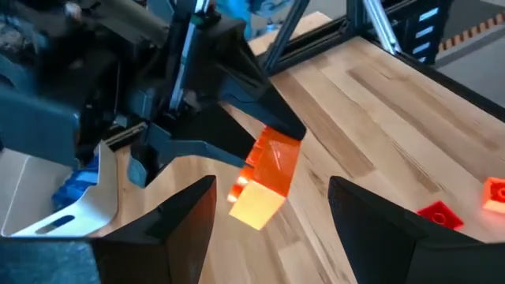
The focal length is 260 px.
Nudge the orange block at (260, 189) a little rightward in the picture: are the small red block at (437, 212) and the orange block at (260, 189) then closer together or further apart? closer together
Suppose the orange block at (260, 189) gets packed so it sits right over the small red block at (437, 212). In the photo, does the orange block at (260, 189) move right or left? right
To bring the camera into contact with one of the orange block at (260, 189) or the small red block at (437, 212), which needs more travel? the small red block
